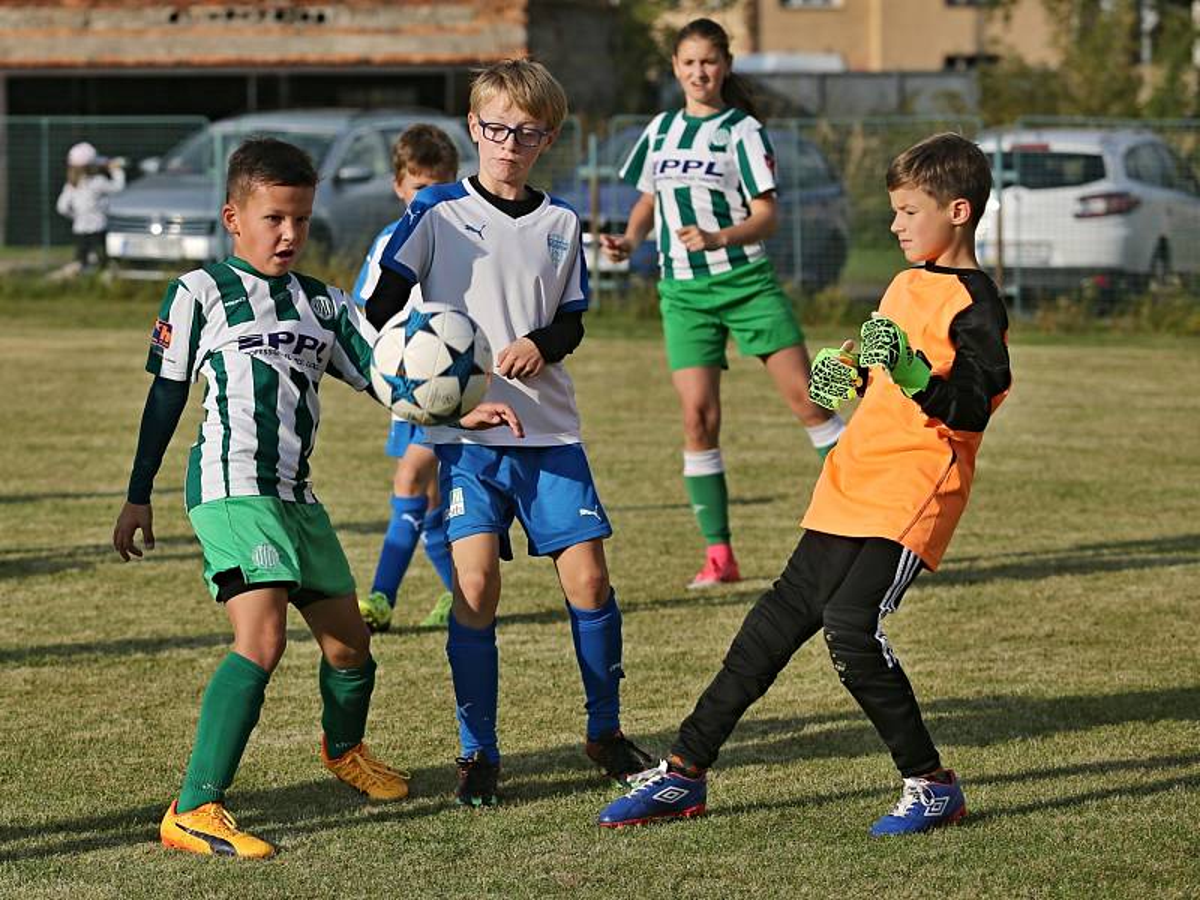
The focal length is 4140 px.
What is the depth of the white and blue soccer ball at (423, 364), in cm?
999.2
